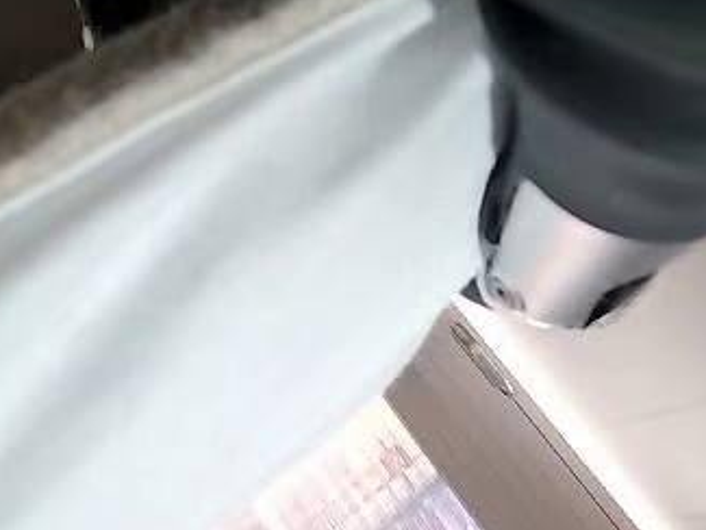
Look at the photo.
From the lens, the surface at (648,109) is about 90mm away.
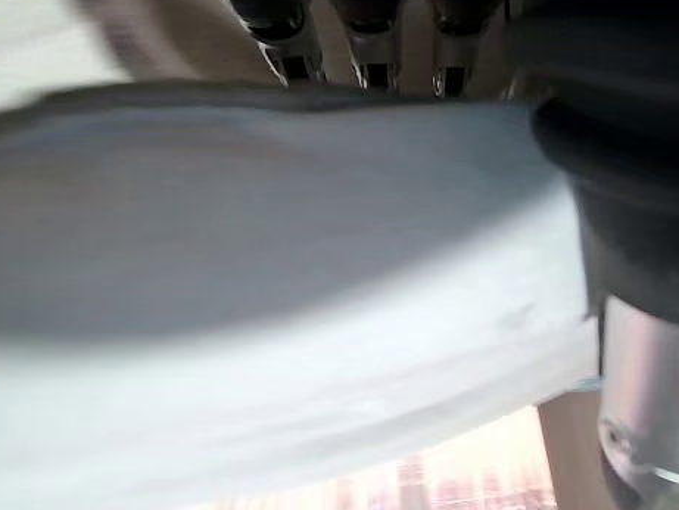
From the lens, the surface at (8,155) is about 123mm away.
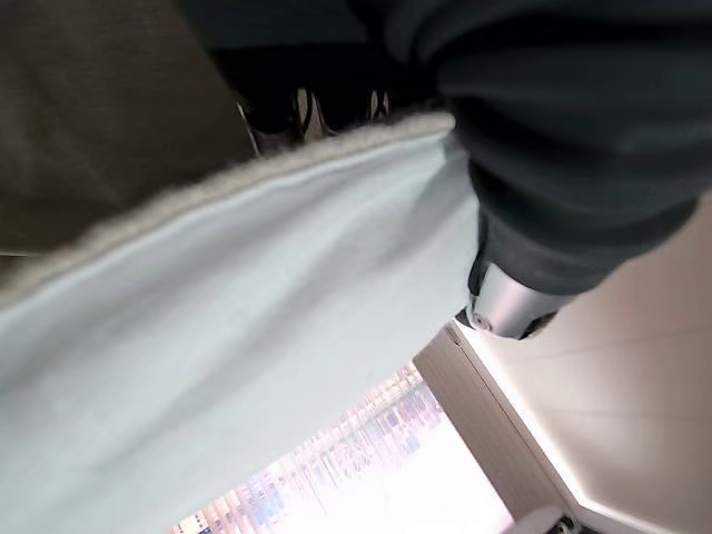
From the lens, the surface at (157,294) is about 103mm away.
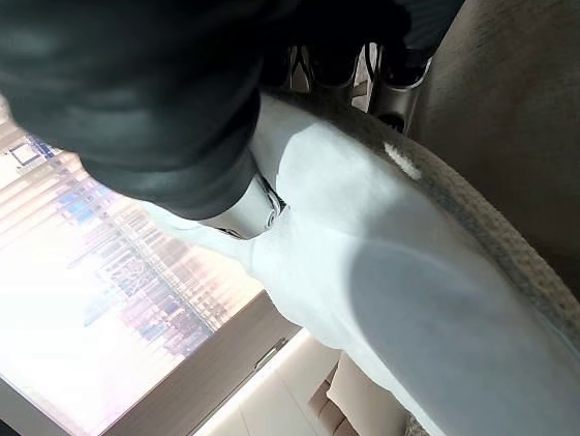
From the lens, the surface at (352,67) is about 101mm away.
